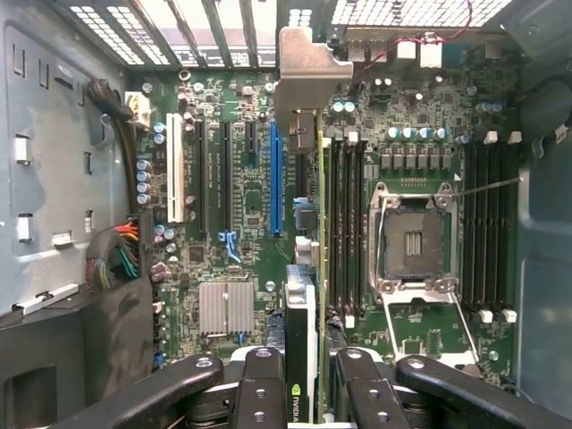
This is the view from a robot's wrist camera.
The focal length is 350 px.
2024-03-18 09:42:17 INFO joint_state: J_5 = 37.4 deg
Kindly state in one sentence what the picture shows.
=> The picture shows a black gripper holding an NVIDIA-branded card over the motherboard inside an open computer case.
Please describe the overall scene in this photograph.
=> The photograph looks into an open computer case containing a green circuit board with expansion slots, memory slots and an uncovered processor socket. A dark gripper at the bottom of the frame holds an expansion card edge-on, with its metal bracket extending towards the top. Bundled cables and a dark shroud are visible on the left, and ventilation openings run along the top.
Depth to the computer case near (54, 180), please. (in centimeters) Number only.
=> 19.6
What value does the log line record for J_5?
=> The log line records a J_5 value of 37.4 deg.
